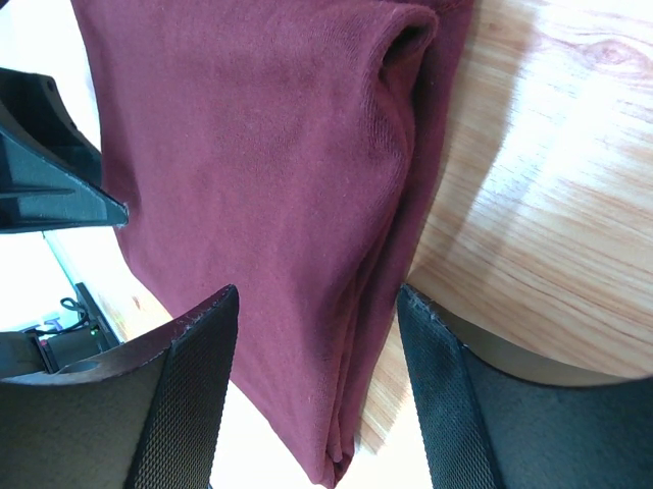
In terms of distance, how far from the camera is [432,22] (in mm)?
98

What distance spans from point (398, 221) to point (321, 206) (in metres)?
0.026

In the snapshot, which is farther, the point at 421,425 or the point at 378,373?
the point at 378,373

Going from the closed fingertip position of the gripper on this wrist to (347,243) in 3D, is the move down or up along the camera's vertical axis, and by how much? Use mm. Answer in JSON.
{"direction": "up", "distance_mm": 20}

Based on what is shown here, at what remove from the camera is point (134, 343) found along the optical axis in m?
0.092

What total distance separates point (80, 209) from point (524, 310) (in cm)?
26.2

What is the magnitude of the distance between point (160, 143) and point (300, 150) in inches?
4.68

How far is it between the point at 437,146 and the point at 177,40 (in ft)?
0.405

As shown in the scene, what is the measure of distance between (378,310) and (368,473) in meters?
0.103

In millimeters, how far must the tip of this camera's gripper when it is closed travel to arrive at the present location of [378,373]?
51

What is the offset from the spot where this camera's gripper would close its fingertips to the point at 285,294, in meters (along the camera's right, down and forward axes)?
(-0.014, 0.001, 0.013)

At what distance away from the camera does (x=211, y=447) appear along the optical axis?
0.375 feet

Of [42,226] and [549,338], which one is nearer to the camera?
[549,338]

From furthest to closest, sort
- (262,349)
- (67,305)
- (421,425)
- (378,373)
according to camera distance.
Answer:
(67,305)
(262,349)
(378,373)
(421,425)

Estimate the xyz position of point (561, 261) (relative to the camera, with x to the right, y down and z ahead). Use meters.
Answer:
(0.066, 0.005, 0.107)

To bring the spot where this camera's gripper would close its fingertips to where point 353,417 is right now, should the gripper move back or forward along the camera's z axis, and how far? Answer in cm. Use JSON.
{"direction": "forward", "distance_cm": 3.2}

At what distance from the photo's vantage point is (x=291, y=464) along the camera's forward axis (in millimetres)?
253

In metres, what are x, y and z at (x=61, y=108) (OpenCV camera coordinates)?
(-0.196, -0.101, 0.294)

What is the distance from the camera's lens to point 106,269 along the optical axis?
1.513 ft

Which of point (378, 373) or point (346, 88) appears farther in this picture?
point (378, 373)

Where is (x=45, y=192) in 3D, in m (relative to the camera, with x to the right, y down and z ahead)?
(-0.174, -0.032, 0.245)

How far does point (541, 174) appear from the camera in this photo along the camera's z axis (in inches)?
4.15

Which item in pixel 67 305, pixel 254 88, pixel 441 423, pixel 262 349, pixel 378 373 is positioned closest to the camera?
pixel 441 423

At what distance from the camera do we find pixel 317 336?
0.150 m

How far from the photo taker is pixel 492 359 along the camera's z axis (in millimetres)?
80

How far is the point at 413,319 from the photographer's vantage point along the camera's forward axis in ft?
0.428

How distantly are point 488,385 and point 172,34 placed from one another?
179 mm
